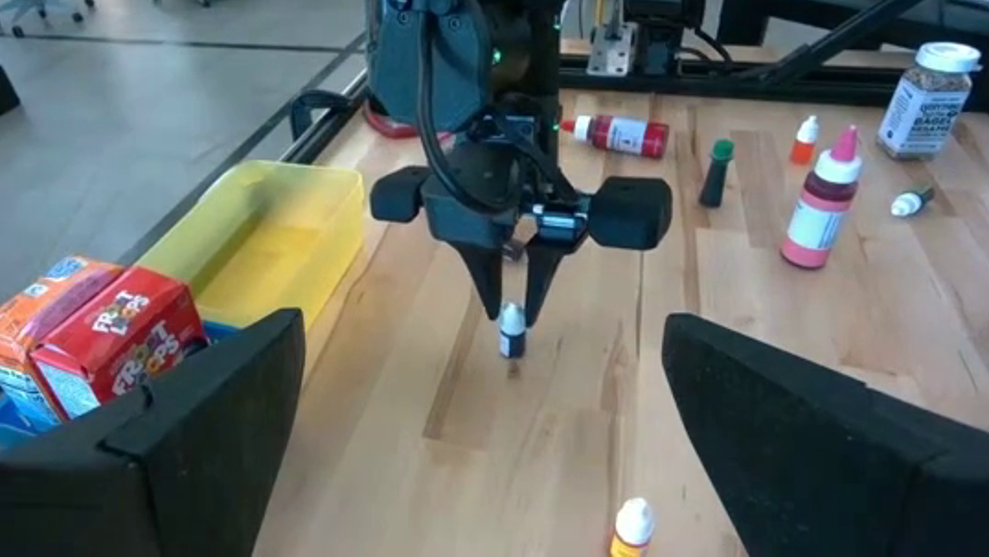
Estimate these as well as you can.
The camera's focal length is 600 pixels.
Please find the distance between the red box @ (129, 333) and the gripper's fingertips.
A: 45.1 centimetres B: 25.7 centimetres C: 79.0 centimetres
B
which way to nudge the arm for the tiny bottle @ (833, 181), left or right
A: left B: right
B
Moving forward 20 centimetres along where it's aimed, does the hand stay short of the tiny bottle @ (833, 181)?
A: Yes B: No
A
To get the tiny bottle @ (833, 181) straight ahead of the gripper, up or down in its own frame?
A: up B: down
B
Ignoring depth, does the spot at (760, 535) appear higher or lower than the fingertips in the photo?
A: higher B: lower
B
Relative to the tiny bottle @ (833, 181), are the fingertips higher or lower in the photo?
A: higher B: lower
B
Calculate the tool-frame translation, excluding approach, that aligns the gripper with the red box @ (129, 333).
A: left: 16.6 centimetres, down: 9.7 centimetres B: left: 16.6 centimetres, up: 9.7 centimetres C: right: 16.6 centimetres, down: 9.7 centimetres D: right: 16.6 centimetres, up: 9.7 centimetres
A
